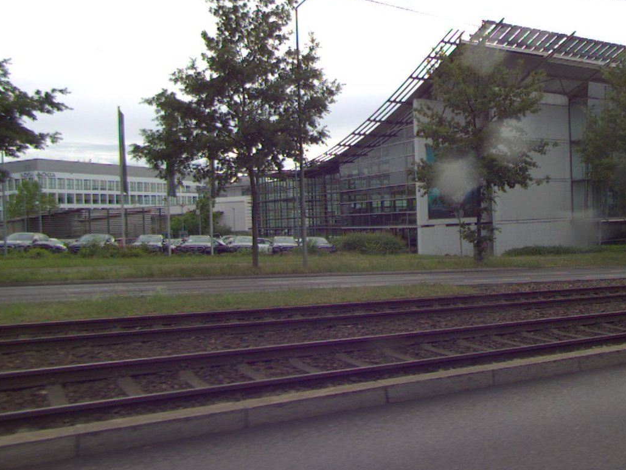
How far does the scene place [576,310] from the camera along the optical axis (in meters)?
9.93

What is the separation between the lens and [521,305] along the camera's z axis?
1160 cm

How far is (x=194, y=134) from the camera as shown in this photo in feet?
76.6

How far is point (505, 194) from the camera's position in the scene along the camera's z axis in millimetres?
52407

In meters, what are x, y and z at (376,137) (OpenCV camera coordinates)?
(6.22, -9.07, 57.37)

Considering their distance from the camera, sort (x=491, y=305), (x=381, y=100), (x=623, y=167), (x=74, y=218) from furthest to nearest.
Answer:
1. (x=74, y=218)
2. (x=381, y=100)
3. (x=623, y=167)
4. (x=491, y=305)

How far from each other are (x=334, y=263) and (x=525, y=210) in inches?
1297

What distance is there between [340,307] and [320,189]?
180 feet

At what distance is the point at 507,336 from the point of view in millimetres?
8528

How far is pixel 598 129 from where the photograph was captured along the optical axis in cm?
3625

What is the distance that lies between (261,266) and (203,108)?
21.4ft

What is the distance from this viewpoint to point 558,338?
7.55 metres

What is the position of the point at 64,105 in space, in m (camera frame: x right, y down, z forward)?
(-9.28, -4.68, 22.84)

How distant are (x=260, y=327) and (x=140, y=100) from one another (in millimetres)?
17010

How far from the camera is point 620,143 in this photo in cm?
3479

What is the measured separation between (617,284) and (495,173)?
13.8 metres

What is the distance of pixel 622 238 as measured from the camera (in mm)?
48898

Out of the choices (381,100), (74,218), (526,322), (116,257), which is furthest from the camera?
(74,218)

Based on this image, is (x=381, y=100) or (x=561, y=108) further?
(x=561, y=108)

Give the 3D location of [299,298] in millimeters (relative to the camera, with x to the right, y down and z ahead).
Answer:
(-260, 1256, 12465)

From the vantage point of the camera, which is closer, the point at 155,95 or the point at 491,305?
the point at 491,305

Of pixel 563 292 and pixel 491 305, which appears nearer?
pixel 491 305

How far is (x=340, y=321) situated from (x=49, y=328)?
4.51m
